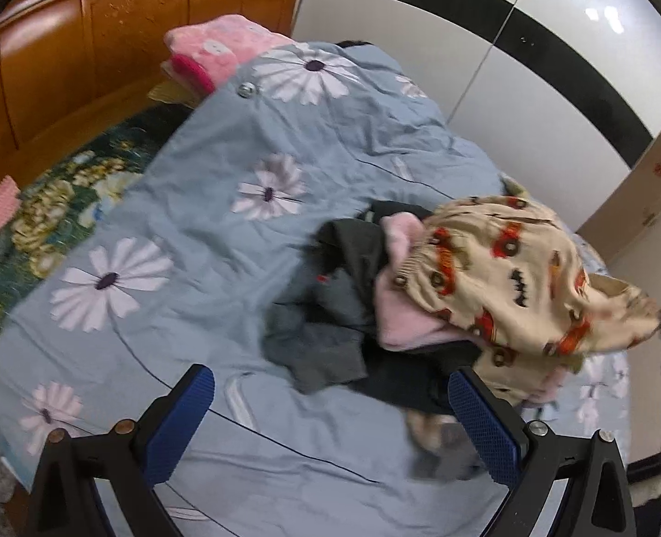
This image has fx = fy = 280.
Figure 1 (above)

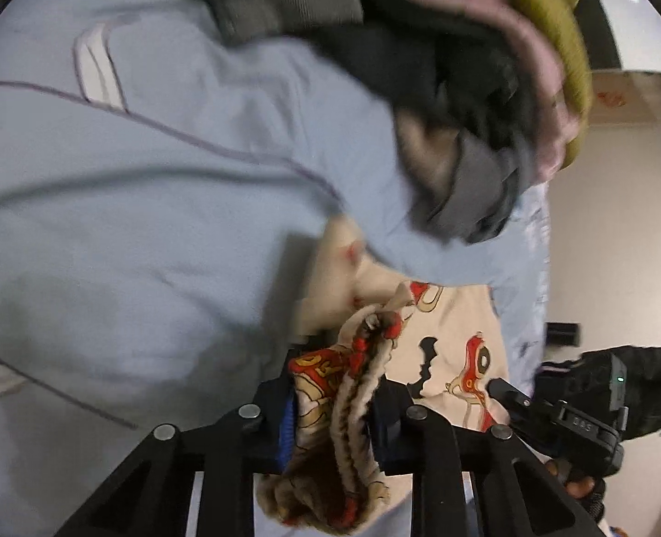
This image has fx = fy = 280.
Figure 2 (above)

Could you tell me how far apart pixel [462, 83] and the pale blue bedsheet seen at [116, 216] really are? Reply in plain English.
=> Somewhere around 29.3 cm.
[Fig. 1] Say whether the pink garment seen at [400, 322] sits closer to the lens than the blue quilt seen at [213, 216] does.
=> Yep.
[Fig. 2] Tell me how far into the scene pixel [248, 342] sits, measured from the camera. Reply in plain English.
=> It's roughly 15.9 cm from the lens.
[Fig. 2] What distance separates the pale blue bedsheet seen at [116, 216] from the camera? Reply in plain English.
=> 11.3 cm from the camera.
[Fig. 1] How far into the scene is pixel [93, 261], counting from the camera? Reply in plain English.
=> It's about 38.9 cm away.
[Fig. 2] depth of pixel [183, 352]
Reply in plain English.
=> Looks like 13.4 cm.
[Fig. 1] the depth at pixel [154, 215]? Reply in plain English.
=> Somewhere near 45.7 cm.
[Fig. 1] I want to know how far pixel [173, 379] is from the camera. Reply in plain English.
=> The depth is 34.2 cm.
